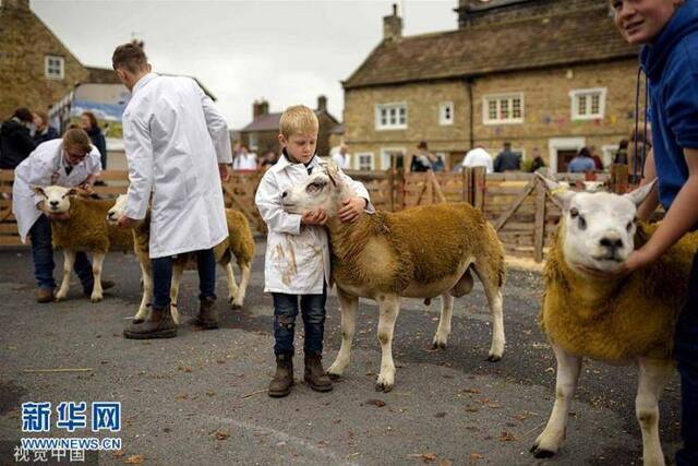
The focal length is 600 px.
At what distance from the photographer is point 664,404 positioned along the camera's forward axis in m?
4.20

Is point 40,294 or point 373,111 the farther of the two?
point 373,111

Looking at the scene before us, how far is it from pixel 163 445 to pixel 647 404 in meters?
2.72

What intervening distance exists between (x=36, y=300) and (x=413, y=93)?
27.7 meters

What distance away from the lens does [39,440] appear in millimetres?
3574

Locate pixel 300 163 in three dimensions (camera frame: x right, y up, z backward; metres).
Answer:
(-0.36, 0.52, -4.48)

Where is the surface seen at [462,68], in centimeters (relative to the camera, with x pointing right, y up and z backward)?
(595, 859, -3106)

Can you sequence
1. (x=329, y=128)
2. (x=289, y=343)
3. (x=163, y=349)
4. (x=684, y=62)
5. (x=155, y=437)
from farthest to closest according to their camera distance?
(x=329, y=128) → (x=163, y=349) → (x=289, y=343) → (x=155, y=437) → (x=684, y=62)

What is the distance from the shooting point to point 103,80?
38656 mm

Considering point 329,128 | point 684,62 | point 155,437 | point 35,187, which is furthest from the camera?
point 329,128

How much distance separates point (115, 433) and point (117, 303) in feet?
13.0

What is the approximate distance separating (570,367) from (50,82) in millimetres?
36660

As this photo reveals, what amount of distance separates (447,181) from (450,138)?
750 inches

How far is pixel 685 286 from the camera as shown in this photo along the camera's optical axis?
3.11 m

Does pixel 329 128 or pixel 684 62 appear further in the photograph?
pixel 329 128

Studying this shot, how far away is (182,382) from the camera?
4.63 metres

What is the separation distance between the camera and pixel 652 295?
120 inches

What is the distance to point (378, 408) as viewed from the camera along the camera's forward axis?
13.5 ft

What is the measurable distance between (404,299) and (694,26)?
554cm

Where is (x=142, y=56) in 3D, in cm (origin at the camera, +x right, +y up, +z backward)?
(-200, 171, -577)

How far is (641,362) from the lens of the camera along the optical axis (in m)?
3.09

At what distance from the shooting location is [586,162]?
50.3ft
